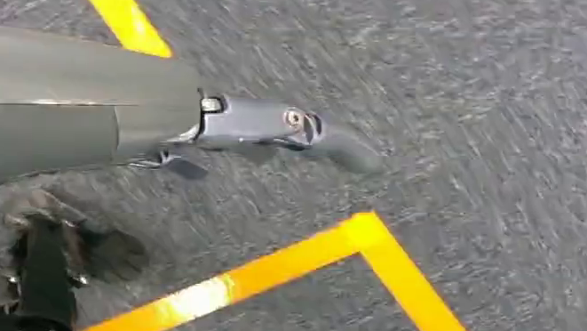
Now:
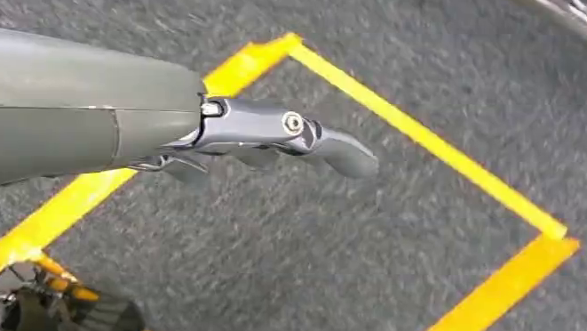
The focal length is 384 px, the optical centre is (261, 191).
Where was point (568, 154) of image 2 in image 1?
[558, 168]
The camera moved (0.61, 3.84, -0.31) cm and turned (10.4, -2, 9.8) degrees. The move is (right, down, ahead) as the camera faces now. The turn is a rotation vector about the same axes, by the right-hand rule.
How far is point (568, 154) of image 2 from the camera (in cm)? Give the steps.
Same point in image 1: (558, 168)
Lens distortion: small
Corrected for the turn = (558, 168) rotated by (-10.4, 2, -9.8) degrees = (575, 185)
Disparity in y = 185 − 154 = 31 px
Pixels from centre = 185 − 191 = -6 px
Depth = (focal length × move down − pixels from centre × move ahead) ÷ disparity = (384 × 3.84 − (-6) × (-0.31)) ÷ 31 = (1474.56 − 1.86) ÷ 31 = 1472.7 ÷ 31 = 47.5 cm
